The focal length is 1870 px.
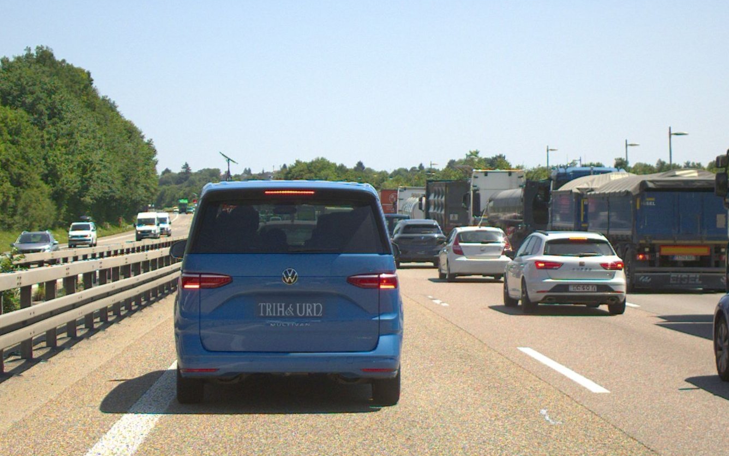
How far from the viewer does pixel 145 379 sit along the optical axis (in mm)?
18768

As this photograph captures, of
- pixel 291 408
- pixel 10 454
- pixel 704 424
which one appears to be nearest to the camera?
pixel 10 454

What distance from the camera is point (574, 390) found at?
17.7 m

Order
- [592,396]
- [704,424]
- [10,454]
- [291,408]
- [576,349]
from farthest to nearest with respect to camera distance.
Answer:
[576,349]
[592,396]
[291,408]
[704,424]
[10,454]

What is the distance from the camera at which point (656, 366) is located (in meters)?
20.6

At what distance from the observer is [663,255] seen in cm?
4270

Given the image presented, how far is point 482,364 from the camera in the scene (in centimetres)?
2076

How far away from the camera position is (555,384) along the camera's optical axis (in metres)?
18.5

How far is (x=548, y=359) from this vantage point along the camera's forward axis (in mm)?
21768

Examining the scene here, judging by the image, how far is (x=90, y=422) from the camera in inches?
571

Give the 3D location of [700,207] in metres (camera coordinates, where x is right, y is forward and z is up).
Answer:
(7.59, 42.43, 0.46)

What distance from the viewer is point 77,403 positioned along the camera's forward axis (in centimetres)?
1601

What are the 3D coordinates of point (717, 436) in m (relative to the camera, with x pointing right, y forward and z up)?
(2.61, 13.87, -1.53)

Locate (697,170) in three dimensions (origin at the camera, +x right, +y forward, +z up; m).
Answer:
(7.57, 42.80, 1.29)

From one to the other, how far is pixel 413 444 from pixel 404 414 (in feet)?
6.93

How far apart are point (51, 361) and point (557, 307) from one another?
505 inches

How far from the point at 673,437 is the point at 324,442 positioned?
8.57ft

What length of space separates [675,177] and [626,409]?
28340mm

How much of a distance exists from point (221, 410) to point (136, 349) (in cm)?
783

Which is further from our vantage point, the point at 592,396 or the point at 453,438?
the point at 592,396

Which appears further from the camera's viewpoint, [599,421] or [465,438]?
[599,421]

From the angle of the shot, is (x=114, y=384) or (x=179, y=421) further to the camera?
(x=114, y=384)

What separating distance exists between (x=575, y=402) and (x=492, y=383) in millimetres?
2118
